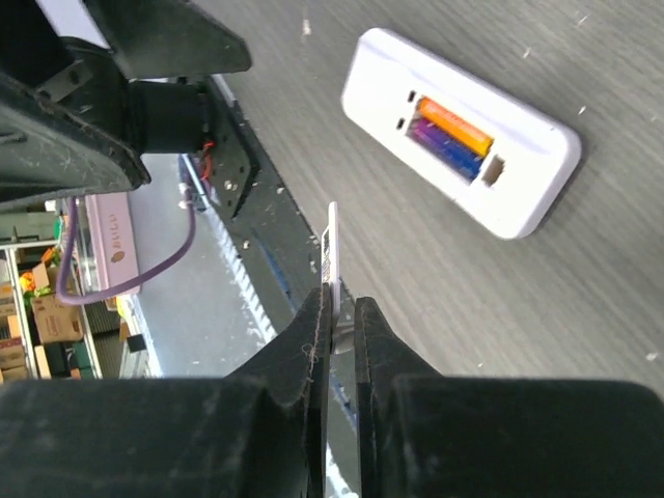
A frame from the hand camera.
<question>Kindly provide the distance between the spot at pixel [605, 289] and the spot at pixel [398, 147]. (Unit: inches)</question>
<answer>4.4</answer>
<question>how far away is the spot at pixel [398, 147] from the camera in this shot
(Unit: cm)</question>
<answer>21.9</answer>
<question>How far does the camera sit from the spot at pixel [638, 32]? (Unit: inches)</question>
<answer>5.8</answer>
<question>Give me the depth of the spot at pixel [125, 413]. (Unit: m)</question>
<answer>0.033</answer>
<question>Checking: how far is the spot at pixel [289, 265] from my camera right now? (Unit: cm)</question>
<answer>35.3</answer>
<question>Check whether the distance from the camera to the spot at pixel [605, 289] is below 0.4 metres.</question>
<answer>Yes</answer>
